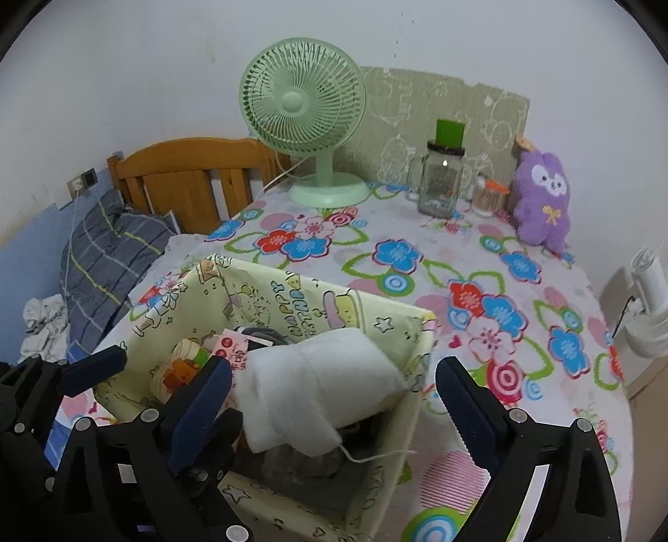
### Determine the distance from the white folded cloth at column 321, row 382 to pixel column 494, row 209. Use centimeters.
54.3 centimeters

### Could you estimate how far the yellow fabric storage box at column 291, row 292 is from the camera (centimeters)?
20.4 centimeters

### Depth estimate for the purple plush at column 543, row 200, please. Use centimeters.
38.8 centimeters

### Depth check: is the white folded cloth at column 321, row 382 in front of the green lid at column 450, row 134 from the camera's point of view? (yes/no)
yes

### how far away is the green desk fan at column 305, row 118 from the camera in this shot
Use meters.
0.371 meters

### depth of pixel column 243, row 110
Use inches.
15.8 inches

